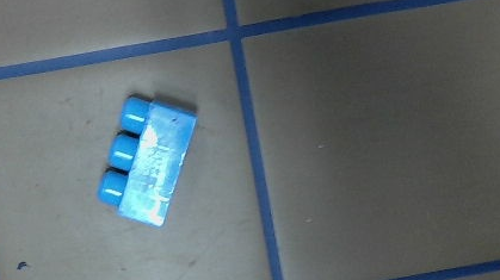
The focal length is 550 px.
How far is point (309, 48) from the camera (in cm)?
45.0
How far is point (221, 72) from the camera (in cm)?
45.1
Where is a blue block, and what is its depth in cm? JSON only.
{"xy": [152, 155], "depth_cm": 42.6}
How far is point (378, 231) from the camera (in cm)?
47.3
